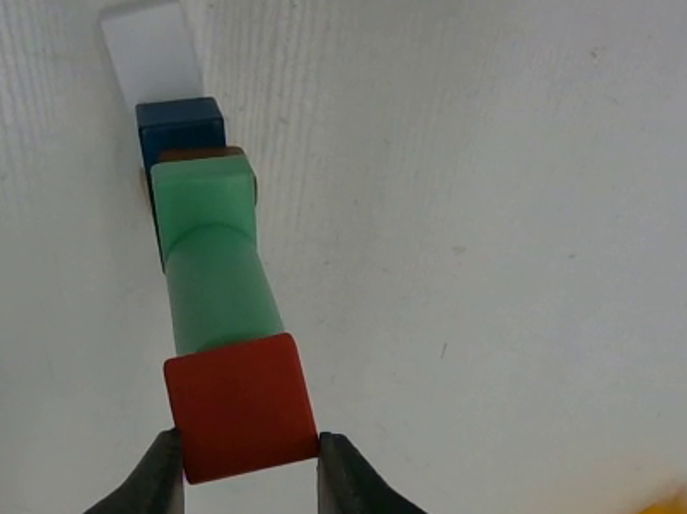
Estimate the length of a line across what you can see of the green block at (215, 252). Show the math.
Physical size ≈ 2.7 cm
Edges: (164, 260), (255, 246)
Size in pixels = sqrt((255 - 164)^2 + (260 - 246)^2) = 92 px
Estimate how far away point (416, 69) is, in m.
0.270
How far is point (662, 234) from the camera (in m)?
0.339
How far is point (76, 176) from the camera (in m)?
0.270
